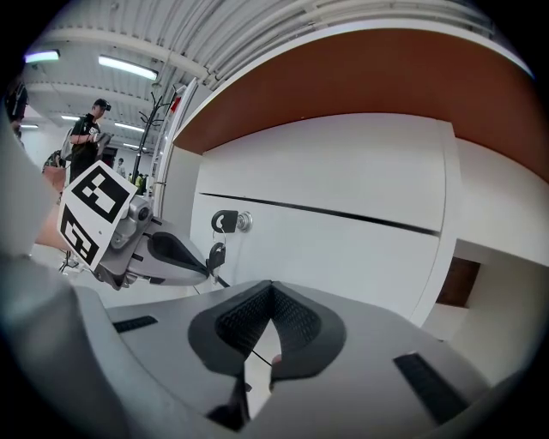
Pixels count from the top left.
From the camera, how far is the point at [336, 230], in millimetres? 93 mm
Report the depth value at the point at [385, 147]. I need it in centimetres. 7.0 cm
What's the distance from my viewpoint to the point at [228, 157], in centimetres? 18.1 cm
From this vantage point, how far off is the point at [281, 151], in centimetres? 12.4 cm
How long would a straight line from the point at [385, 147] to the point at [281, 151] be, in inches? 3.6 in
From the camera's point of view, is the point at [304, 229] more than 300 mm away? no
